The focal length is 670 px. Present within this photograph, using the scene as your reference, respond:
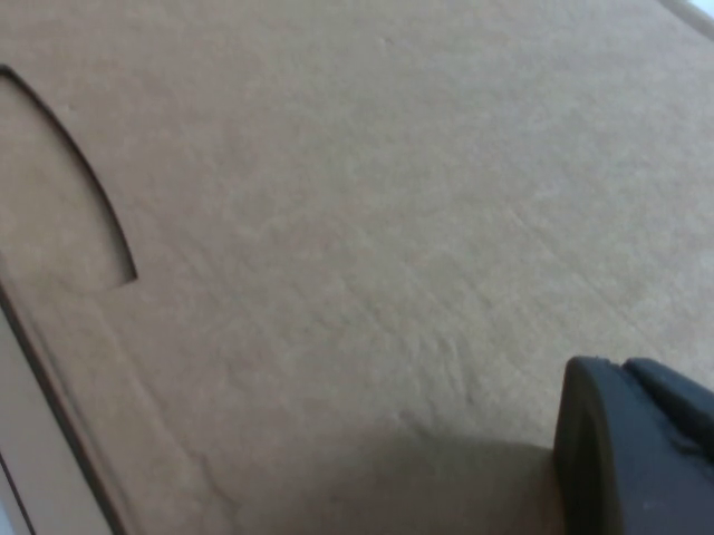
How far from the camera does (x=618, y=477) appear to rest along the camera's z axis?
0.082m

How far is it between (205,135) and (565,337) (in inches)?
3.62

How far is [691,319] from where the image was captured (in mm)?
151

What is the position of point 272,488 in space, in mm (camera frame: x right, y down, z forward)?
(-12, 34, 109)

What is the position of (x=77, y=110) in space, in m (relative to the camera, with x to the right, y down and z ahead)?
(-0.062, -0.038, 0.155)

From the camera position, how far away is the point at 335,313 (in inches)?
5.23

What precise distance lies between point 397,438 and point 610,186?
0.317 ft

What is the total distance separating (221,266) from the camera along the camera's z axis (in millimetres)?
135

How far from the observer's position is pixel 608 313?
14.7cm

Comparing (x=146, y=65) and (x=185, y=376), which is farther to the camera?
(x=146, y=65)

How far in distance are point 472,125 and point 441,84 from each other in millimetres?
17

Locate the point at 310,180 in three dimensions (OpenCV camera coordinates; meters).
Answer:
(-0.009, -0.022, 0.155)

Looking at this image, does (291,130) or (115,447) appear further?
(291,130)

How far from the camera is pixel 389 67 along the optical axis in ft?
0.618

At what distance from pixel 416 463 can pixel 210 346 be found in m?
0.042

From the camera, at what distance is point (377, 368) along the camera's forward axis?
5.00 inches

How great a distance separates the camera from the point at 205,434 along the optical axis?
4.46 inches

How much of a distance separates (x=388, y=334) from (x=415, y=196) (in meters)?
0.041

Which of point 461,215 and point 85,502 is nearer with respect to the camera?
point 85,502

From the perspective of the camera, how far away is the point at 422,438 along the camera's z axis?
0.120 meters

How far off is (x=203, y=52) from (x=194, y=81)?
13 mm
